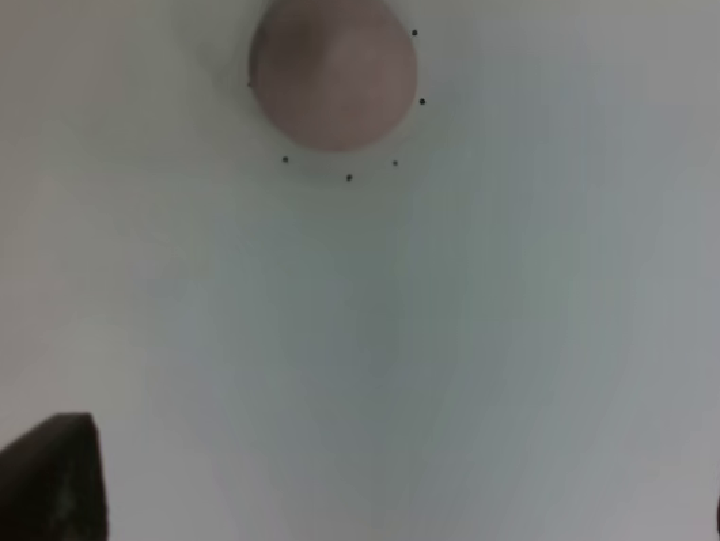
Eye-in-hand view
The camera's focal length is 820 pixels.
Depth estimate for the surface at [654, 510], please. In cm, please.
Approx. 33.2cm.
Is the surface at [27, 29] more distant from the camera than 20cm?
Yes.
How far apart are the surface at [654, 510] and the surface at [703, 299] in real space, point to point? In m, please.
Approx. 0.089m.
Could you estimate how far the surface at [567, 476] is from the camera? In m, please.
Approx. 0.336m.
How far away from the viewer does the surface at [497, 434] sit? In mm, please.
Approx. 340mm.
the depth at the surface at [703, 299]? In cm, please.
Approx. 34.3cm.
